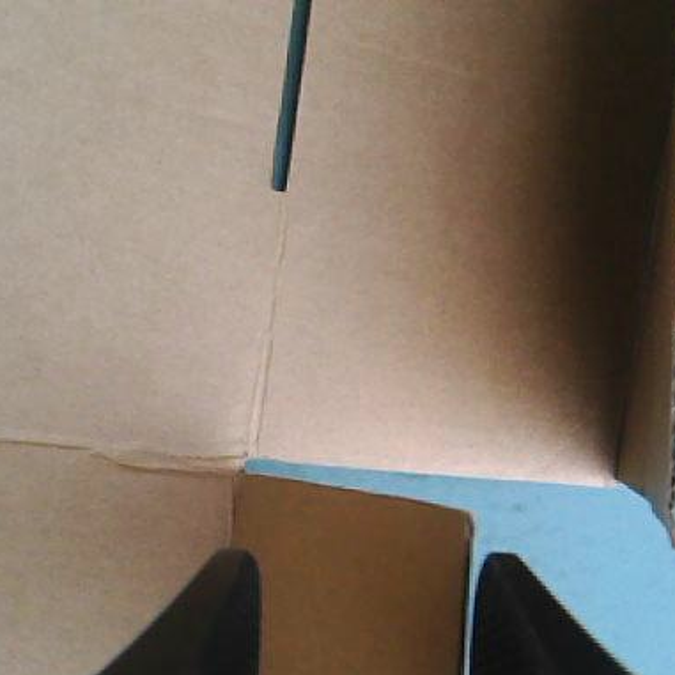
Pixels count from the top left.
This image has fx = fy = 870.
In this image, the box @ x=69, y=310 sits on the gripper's left.
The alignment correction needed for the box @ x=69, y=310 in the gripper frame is 6.0 cm to the left and 2.4 cm up.
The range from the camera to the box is 17.9 cm.
